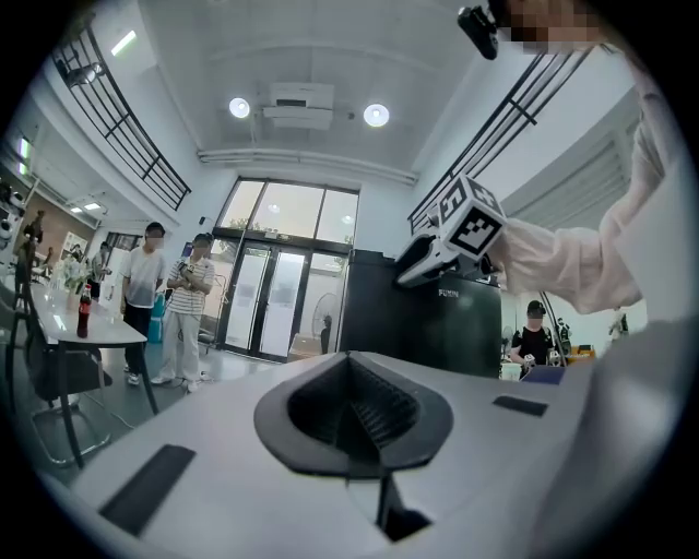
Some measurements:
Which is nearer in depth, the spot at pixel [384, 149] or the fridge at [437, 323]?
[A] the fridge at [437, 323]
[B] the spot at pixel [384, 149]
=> A
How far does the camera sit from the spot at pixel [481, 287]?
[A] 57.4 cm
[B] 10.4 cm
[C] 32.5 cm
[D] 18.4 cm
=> C
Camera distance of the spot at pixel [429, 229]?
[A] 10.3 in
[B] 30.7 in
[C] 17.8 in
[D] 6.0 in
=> A
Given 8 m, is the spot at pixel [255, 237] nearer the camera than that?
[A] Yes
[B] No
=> A
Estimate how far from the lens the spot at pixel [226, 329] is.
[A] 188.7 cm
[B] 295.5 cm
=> B
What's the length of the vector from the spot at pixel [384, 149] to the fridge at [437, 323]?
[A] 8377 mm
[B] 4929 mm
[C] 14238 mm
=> B
